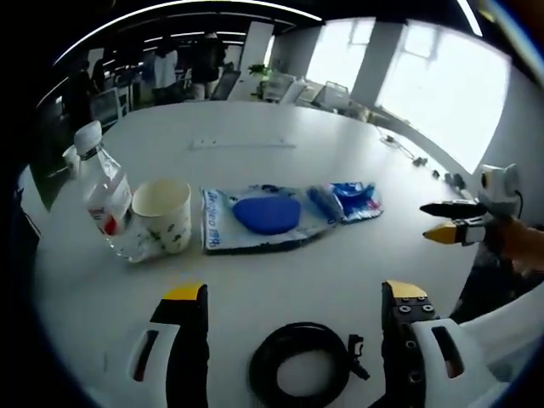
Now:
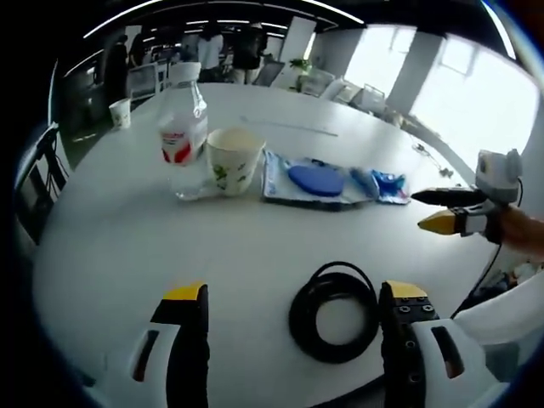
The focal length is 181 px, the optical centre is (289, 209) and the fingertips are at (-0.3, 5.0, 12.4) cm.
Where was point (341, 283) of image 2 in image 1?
[301, 338]
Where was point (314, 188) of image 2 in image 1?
[264, 226]
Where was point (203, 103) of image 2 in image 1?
[113, 169]
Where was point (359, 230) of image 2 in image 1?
[324, 263]
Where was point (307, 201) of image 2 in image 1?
[254, 246]
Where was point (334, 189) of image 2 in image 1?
[288, 222]
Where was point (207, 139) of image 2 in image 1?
[132, 204]
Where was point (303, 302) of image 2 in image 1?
[261, 362]
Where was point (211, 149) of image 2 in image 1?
[136, 214]
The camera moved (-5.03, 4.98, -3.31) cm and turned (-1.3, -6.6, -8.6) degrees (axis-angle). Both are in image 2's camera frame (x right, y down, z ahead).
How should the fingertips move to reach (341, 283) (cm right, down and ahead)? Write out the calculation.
Same point in image 1: (301, 338)
Lens distortion: too large to triangulate
Depth: about 19.3 cm
Right of the camera: about 6.1 cm
Down from the camera: about 8.6 cm
Offset = (right, down, depth) - fingertips = (6.1, 8.6, 19.3) - (-0.3, 5.0, 12.4) = (6.4, 3.6, 6.9) cm
Between the fingers? no
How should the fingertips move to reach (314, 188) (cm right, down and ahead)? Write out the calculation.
Same point in image 1: (264, 226)
Lens distortion: small
Without the rotation = (264, 226) rotated by (1.3, 6.6, 8.6) degrees = (283, 219)
Parallax in x = 283 - 314 = -31 px
Pixels from centre = 283 - 289 = -6 px
Depth = (focal length * move right - pixels from centre * move ahead) / parallax = (181 * (-5.03) - (-6) * (-3.31)) / (-31) = (-910.43 - 19.86) / (-31) = -930.29 / (-31) = 30.0 cm
Right of the camera: about 4.3 cm
Down from the camera: about -3.6 cm
Offset = (right, down, depth) - fingertips = (4.3, -3.6, 30.0) - (-0.3, 5.0, 12.4) = (4.6, -8.6, 17.6) cm
Between the fingers? no
